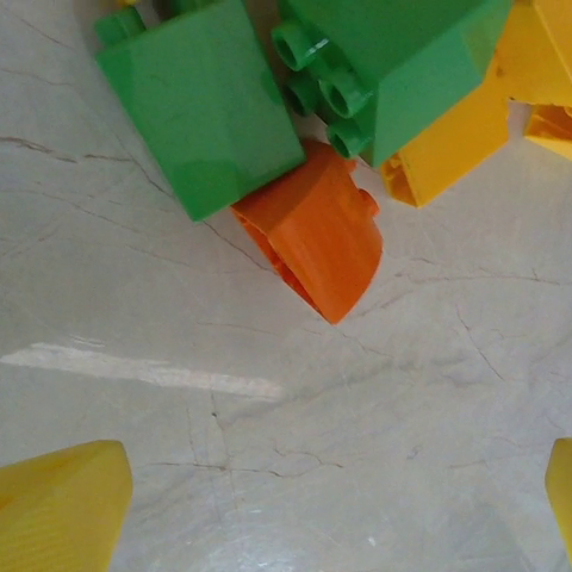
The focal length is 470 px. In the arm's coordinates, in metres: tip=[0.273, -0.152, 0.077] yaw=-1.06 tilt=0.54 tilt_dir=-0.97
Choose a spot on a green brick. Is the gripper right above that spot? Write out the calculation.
Green brick: pixel (191, 78)
Going straight down, the gripper lands at: (232, 337)
Gap right in the image: about -0.008 m
Gap up in the image: about 0.071 m
Image right, in the arm's axes = (cos(yaw), sin(yaw)) = (cos(-1.06), sin(-1.06)) = (0.489, -0.872)
Image up, in the arm's axes = (-sin(yaw), cos(yaw)) = (0.872, 0.489)
Move = gap right * image right + gap up * image up = -0.008 * (0.489, -0.872) + 0.071 * (0.872, 0.489) = (0.058, 0.042) m
Target = tip + move = (0.273, -0.152) + (0.058, 0.042) = (0.331, -0.110) m
Length of the move = sqrt(0.058^2 + 0.042^2) = 0.072 m
Lined up (within 0.02 m)? 0.072 >= 0.02, so no
